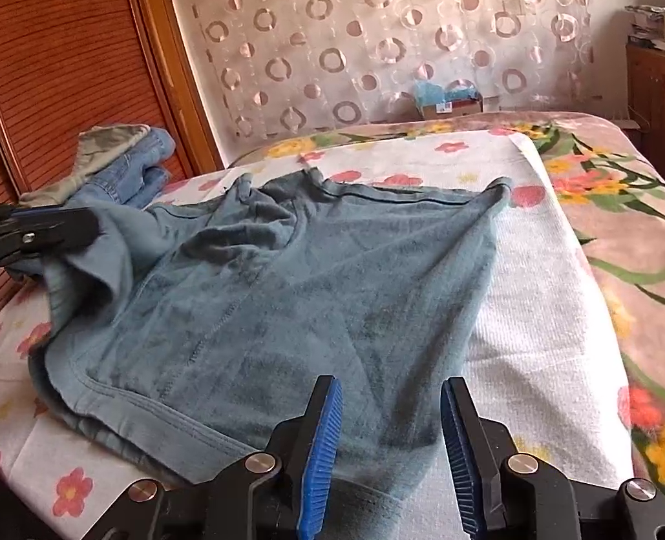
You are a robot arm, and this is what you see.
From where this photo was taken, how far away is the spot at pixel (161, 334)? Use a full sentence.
From the lens, the spot at pixel (161, 334) is about 21.8 cm away.
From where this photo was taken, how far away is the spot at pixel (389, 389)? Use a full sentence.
From the lens, the spot at pixel (389, 389) is about 16.5 cm away.
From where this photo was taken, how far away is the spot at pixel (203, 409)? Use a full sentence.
From the lens, the spot at pixel (203, 409) is about 17.2 cm away.
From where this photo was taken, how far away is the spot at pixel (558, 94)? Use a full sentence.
From the lens, the spot at pixel (558, 94) is about 169.0 cm away.
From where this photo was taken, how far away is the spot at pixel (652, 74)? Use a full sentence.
From the lens, the spot at pixel (652, 74) is about 125.1 cm away.
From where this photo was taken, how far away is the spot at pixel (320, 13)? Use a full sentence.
From the lens, the spot at pixel (320, 13) is about 182.9 cm away.
